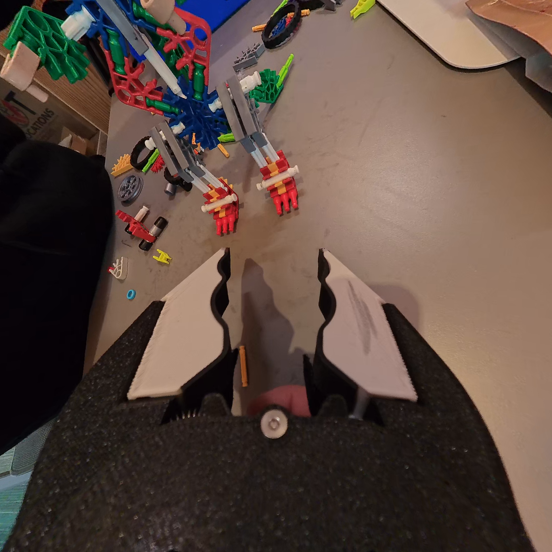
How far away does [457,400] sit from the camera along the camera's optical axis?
60 millimetres

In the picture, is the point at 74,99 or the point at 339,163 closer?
the point at 339,163

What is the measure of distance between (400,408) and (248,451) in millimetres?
39

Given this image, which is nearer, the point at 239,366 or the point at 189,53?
the point at 189,53

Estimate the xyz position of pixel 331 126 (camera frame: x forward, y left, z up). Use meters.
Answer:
(0.182, -0.043, 0.117)

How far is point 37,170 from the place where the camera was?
22.9 centimetres

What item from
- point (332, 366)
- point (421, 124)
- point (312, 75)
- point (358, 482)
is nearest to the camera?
point (358, 482)

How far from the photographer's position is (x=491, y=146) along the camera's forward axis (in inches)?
5.10

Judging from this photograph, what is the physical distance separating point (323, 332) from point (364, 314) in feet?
0.065

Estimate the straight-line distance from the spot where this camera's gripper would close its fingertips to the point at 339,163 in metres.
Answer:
0.084

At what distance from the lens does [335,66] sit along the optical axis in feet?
0.646

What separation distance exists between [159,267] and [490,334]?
0.803 ft

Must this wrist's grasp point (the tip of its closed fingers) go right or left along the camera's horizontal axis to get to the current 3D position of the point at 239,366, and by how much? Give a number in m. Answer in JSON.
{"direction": "left", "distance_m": 0.026}

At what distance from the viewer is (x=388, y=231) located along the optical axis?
5.57 inches

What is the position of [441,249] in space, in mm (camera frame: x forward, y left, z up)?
(127, -90, 14)

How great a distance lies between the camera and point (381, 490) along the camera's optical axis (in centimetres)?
4.2

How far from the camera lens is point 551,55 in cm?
11.2

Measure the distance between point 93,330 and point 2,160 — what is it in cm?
17.7

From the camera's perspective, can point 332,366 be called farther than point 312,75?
No

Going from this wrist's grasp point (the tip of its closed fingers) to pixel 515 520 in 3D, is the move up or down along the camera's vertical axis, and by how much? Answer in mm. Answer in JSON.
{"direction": "down", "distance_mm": 60}

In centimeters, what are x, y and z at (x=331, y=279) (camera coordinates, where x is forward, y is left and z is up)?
(10.6, -2.6, -0.2)

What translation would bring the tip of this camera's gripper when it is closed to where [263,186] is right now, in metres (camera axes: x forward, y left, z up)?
(0.019, 0.010, 0.052)

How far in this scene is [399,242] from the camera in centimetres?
13.7

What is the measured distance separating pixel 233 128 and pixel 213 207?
67 mm

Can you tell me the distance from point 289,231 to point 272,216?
22mm

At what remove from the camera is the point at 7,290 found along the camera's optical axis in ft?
0.599

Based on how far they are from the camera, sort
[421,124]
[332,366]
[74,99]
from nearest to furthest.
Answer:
[332,366] < [421,124] < [74,99]
